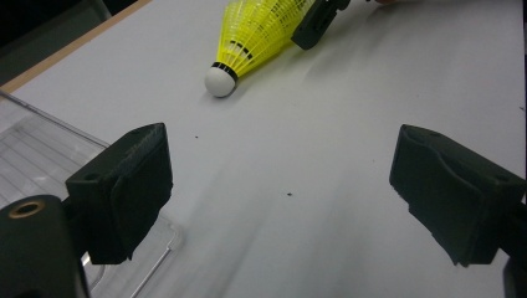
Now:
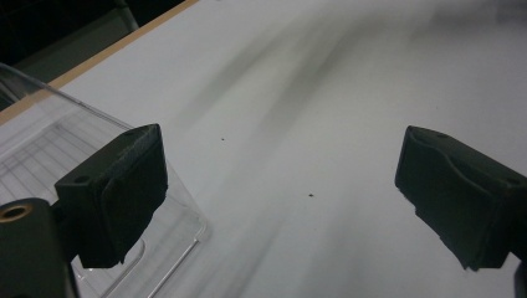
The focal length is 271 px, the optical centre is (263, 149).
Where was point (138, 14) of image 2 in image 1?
[110, 3]
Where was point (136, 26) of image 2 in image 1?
[109, 15]
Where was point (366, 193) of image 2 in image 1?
[348, 188]
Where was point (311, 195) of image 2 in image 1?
[290, 194]
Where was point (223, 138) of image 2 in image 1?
[196, 135]
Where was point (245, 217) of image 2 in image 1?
[221, 221]
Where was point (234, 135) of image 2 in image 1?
[208, 131]
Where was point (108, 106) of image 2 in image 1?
[74, 104]
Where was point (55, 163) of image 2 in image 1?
[14, 170]
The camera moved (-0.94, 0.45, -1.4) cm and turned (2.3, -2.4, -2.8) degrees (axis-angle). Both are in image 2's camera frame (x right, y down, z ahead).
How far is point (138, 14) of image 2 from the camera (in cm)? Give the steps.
Same point in image 1: (110, 3)
Lens distortion: small
Corrected for the turn = (110, 3) rotated by (-2.3, 2.4, 2.8) degrees = (134, 13)
Disparity in x = 134 − 138 = -4 px, too small to triangulate
Estimated depth ≈ 166.1 cm
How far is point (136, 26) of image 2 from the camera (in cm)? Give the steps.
Same point in image 1: (109, 15)
Lens distortion: small
Corrected for the turn = (109, 15) rotated by (-2.3, 2.4, 2.8) degrees = (133, 24)
Disparity in x = 133 − 136 = -3 px, too small to triangulate
Estimated depth ≈ 167.6 cm
